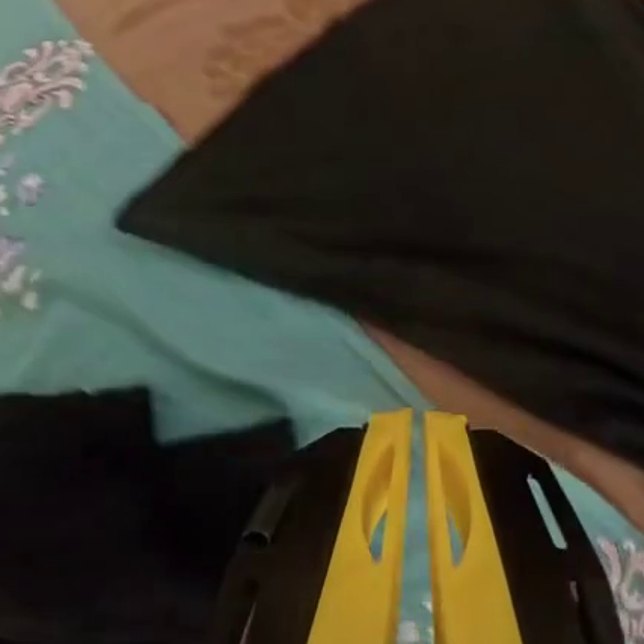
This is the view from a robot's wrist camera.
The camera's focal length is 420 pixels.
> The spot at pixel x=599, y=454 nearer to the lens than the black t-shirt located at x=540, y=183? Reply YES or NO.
YES
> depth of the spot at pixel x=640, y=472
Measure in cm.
around 26.4 centimeters
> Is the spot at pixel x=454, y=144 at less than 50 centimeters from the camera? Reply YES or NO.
YES
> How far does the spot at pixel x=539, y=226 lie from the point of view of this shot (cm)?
around 31.1 centimeters
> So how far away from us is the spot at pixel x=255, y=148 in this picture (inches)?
around 13.0 inches
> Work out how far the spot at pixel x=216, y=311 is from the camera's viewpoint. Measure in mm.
around 296 millimeters
